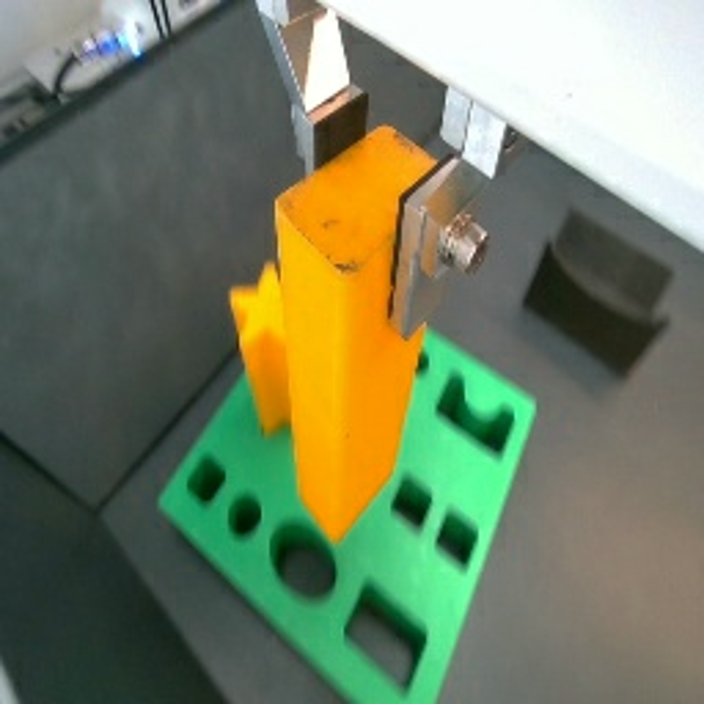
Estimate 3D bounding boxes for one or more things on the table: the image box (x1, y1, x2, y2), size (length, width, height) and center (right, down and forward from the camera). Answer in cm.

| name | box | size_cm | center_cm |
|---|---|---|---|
| black curved block | [525, 212, 671, 374] | [11.6, 11.1, 6.4] | [26.9, -5.8, 46.4] |

